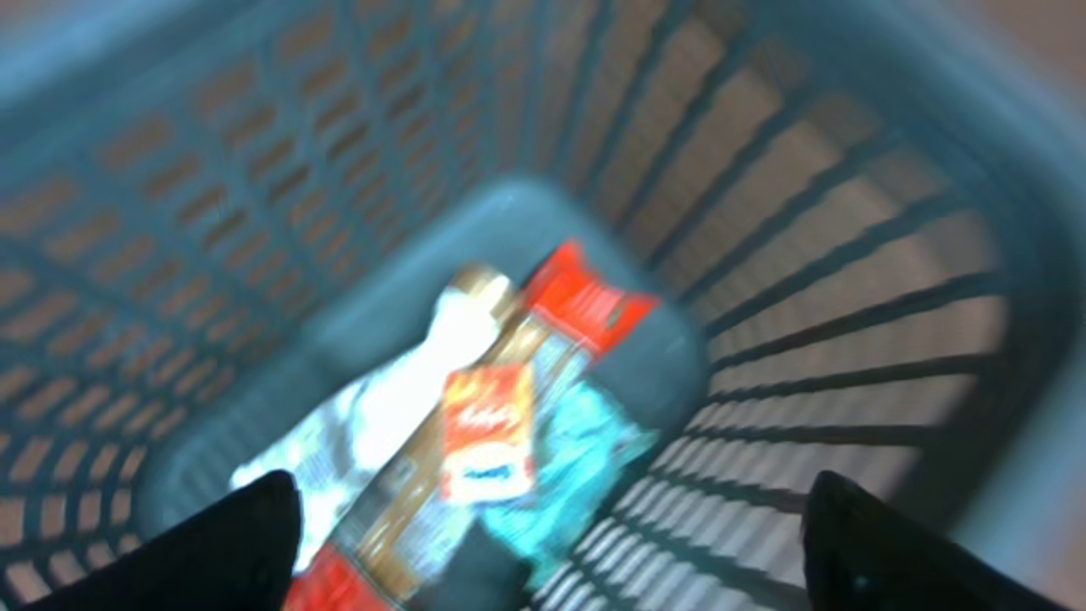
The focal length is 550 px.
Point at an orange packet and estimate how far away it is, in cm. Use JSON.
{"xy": [487, 469], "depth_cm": 32.8}
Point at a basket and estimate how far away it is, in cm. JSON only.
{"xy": [274, 155], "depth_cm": 23.9}
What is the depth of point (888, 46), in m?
0.20
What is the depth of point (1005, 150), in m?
0.19
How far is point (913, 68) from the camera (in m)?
0.20
